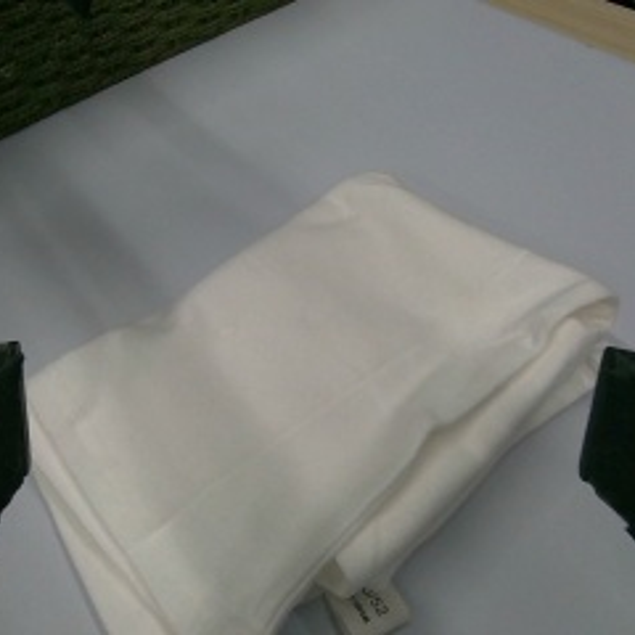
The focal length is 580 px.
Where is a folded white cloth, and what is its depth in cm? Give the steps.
Position in the image: (321, 398)
Edge pixels: (74, 564), (558, 265)
Size in pixels = sqrt((558 - 74)^2 + (564 - 265)^2) = 569 px
Physical size ≈ 20.8 cm
Distance = focal length * physical size / size in pixels = 580 * 20.8 / 569 = 21.2 cm
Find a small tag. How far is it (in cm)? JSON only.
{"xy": [371, 604], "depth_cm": 18.6}
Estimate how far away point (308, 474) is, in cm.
19.4
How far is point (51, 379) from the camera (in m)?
0.226
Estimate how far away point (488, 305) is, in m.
0.222
